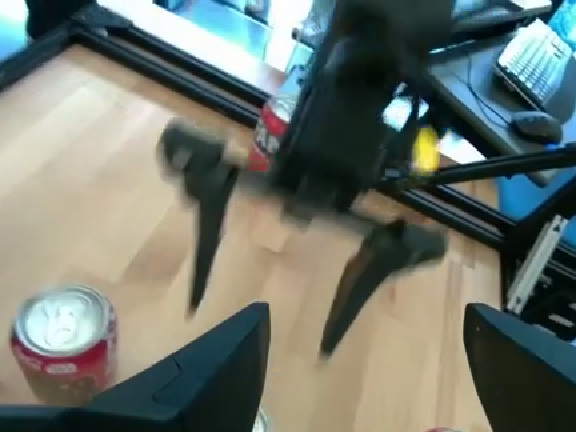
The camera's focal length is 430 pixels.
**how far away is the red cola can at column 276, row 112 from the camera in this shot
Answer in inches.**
About 19.7 inches.

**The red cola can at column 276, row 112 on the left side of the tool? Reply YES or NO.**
YES.

